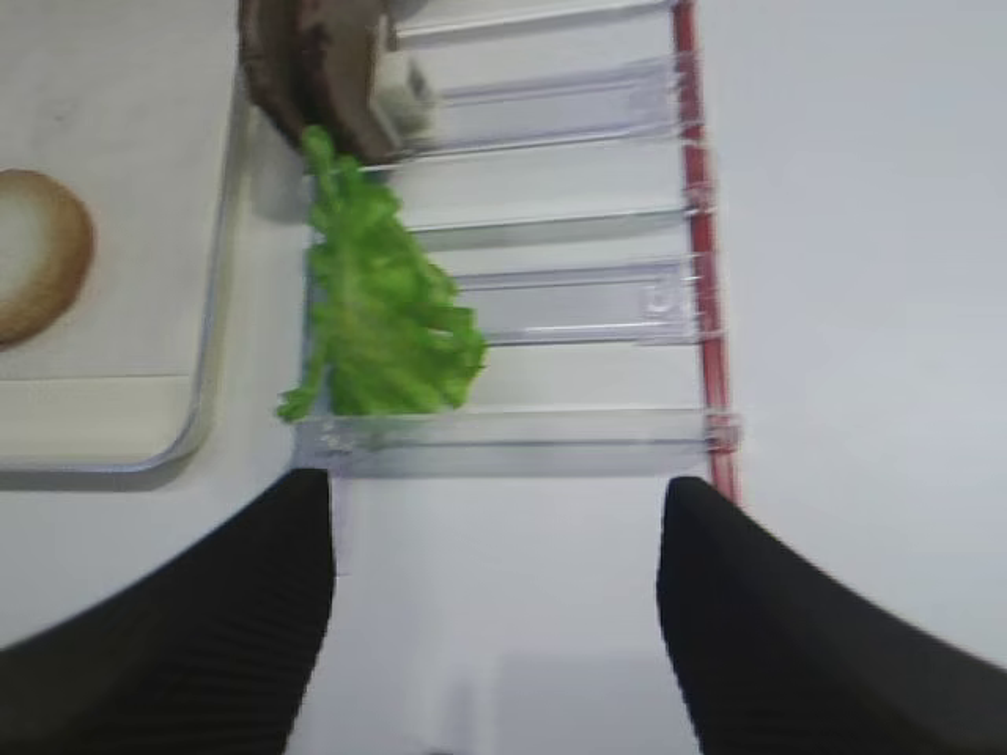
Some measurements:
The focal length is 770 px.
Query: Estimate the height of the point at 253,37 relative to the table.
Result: 0.094 meters
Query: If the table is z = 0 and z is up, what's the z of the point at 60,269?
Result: 0.016 meters
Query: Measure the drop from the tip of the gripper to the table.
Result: 0.192 meters
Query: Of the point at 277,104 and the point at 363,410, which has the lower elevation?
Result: the point at 363,410
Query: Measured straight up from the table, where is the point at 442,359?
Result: 0.049 meters
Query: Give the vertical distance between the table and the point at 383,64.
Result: 0.045 meters
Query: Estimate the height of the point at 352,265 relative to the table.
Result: 0.076 meters
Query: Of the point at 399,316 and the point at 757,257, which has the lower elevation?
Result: the point at 757,257
